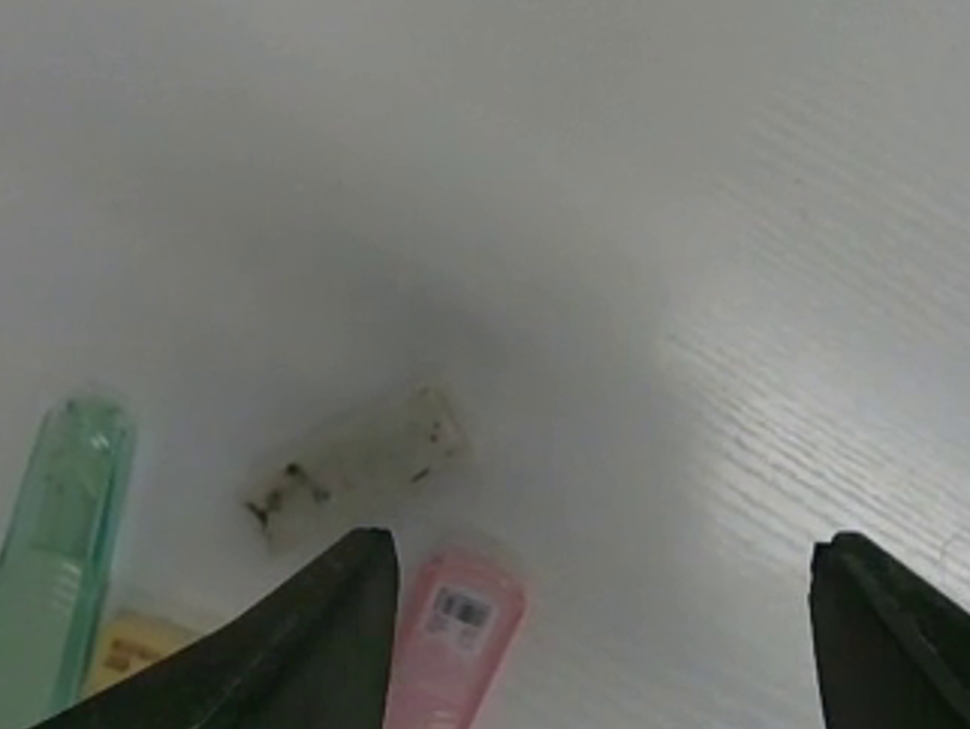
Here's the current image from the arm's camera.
- The pink stub at 465,603 sits on which side of the fingers, left or right?
- Left.
- What distance is the pink stub at 465,603 from the camera at, in centimetres? Round it.
- 28 centimetres.
- After going 4.2 centimetres forward, am I still short of the beige eraser at 131,643? (Y/N)
- Y.
- Work out how far left or right the beige eraser at 131,643 is from the claw. [centimetres] Round it.
- 12 centimetres left.
